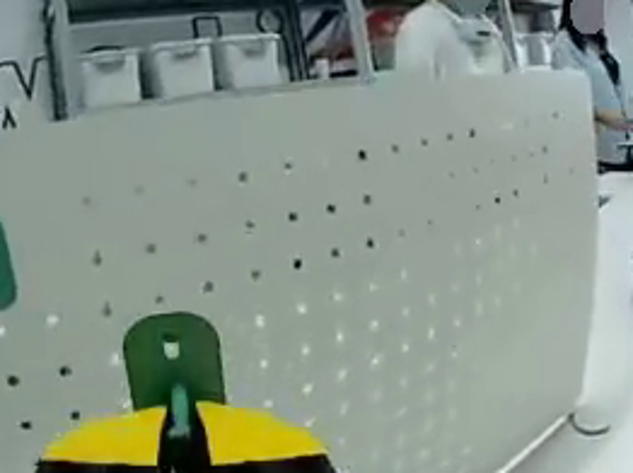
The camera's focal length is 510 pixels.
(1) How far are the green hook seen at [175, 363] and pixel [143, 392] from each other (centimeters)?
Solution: 1.2 centimetres.
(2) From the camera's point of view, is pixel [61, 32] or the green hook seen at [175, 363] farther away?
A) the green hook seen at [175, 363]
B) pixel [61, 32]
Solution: B
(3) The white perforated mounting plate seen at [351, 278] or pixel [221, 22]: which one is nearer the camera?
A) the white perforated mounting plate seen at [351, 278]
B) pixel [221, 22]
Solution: A
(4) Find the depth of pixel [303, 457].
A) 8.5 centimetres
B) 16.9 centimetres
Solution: A
